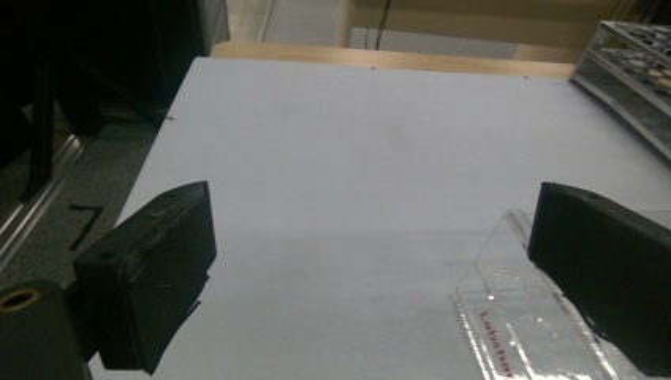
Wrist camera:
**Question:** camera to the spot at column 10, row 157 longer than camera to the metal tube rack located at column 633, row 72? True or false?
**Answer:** True

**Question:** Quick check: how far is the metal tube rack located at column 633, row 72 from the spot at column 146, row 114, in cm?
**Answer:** 137.6 centimeters

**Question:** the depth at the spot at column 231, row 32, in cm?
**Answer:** 221.7 centimeters

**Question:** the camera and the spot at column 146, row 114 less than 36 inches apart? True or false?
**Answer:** False

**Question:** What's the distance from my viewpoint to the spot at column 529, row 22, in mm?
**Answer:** 1490 millimeters

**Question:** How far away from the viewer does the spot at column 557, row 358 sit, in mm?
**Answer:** 176 millimeters

